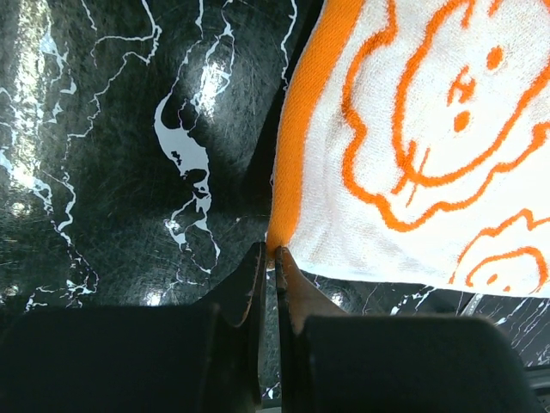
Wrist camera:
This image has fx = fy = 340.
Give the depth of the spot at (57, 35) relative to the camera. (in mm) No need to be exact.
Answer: 107 millimetres.
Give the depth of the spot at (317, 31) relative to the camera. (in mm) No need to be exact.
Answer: 132 millimetres.
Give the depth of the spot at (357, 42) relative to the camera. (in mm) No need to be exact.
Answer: 141 millimetres.
